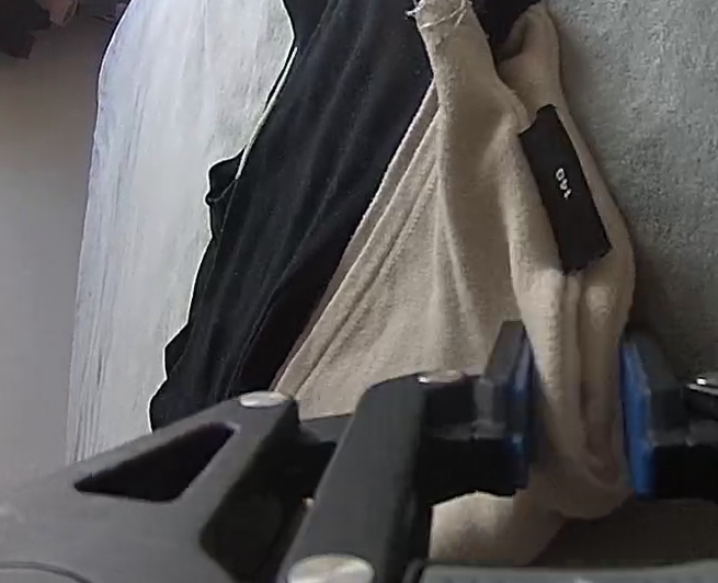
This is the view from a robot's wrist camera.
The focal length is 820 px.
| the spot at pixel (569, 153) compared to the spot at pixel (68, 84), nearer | The spot at pixel (569, 153) |
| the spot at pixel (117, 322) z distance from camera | 97.2 centimeters |
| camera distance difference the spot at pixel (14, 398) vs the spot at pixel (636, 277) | 188.4 centimeters |
